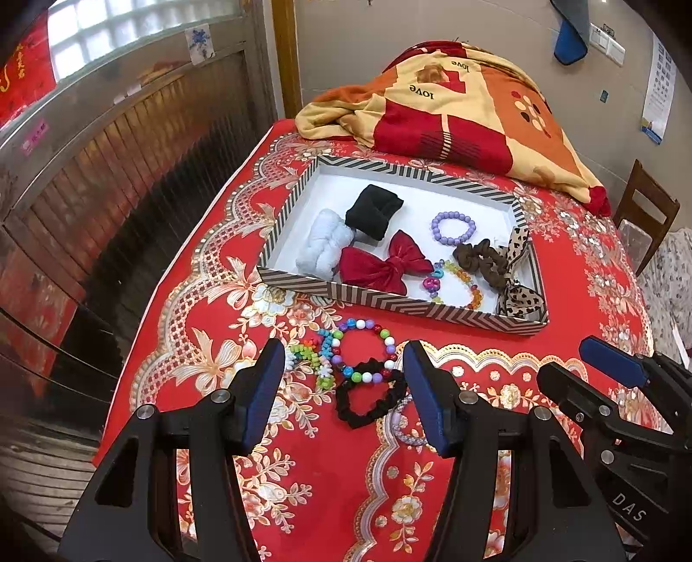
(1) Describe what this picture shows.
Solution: Robot gripper jaws reach over a table with a red floral covering, where hair accessories and beaded bracelets lie in and in front of a shallow box, with a colorful blanket behind it.
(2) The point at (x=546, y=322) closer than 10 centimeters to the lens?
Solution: no
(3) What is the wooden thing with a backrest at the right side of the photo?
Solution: A chair
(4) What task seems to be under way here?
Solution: Sorting small accessories into a box
